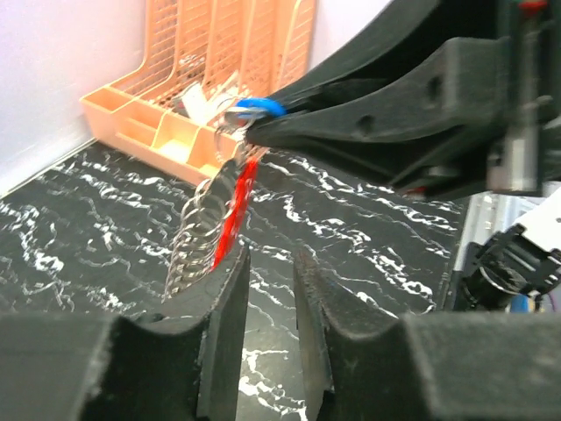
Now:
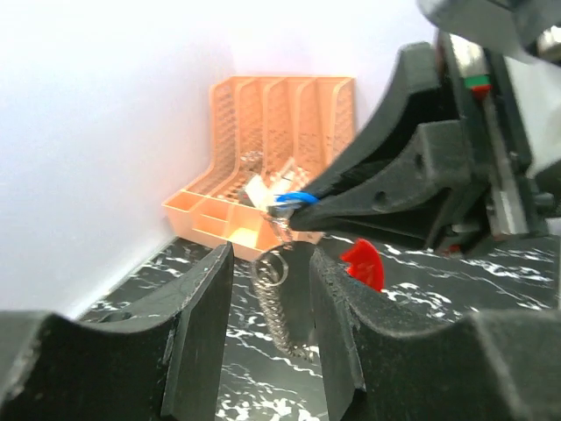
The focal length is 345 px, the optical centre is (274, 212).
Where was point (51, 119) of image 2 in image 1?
out of view
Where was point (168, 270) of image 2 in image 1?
[84, 177]
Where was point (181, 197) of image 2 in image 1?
[103, 95]
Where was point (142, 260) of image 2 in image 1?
[51, 160]
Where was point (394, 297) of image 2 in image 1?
[321, 231]
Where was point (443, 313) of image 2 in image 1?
[362, 249]
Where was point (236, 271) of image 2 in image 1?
[162, 186]
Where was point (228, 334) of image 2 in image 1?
[150, 252]
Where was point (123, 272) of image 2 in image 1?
[26, 172]
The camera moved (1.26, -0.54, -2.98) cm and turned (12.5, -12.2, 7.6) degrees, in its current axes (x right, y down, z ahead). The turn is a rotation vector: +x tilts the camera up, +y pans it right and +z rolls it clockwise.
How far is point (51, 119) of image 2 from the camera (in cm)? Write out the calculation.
Same point in image 1: out of view, so can't triangulate
Depth ≈ 57.3 cm
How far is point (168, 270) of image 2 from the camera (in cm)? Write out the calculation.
Same point in image 1: (84, 177)
Lens distortion: small
Corrected for the turn = (84, 177) rotated by (-12.5, 12.2, -7.6) degrees = (172, 271)
Disparity in x = 172 - 168 = 4 px, too small to triangulate
Depth ≈ 71.5 cm
